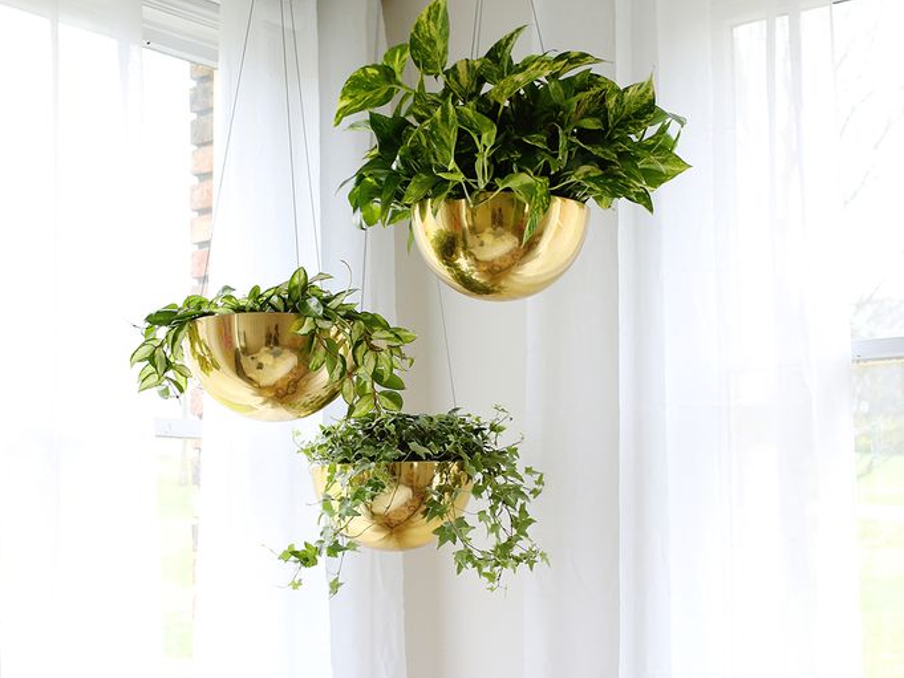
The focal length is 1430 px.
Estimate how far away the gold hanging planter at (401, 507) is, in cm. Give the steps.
Edge pixels: (316, 496), (467, 487)
True span ≈ 24.3 cm
Span in pixels = √((467 − 316)² + (496 − 487)²) = 151 px
Depth = focal length × true span ÷ span in pixels = 1430 × 24.3 ÷ 151 = 230.1 cm
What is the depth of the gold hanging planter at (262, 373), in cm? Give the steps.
Edge pixels: (192, 367), (326, 368)
True span ≈ 18.1 cm
Span in pixels = √((326 − 192)² + (368 − 367)²) = 134 px
Depth = focal length × true span ÷ span in pixels = 1430 × 18.1 ÷ 134 = 193.2 cm
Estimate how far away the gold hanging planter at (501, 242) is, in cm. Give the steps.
Edge pixels: (412, 232), (587, 232)
True span ≈ 20.6 cm
Span in pixels = 587 − 412 = 175 px
Depth = focal length × true span ÷ span in pixels = 1430 × 20.6 ÷ 175 = 168.3 cm
